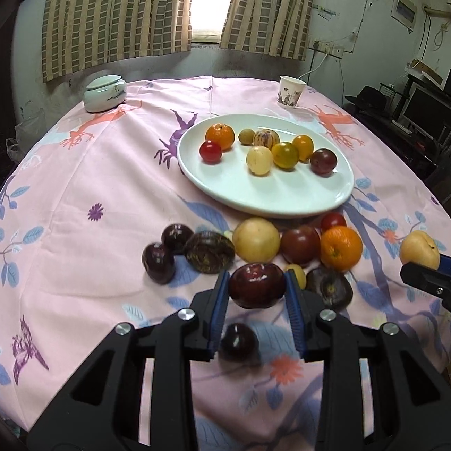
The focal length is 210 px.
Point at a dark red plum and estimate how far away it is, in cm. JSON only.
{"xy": [257, 284], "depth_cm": 10.6}
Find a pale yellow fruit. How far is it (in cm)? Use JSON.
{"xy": [256, 239], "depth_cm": 19.0}
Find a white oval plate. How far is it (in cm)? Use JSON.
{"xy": [273, 194], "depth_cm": 26.5}
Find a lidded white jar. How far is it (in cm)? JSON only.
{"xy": [104, 93], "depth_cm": 37.6}
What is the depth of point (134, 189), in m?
0.24
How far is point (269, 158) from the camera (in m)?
0.27
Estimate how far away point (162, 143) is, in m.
0.30
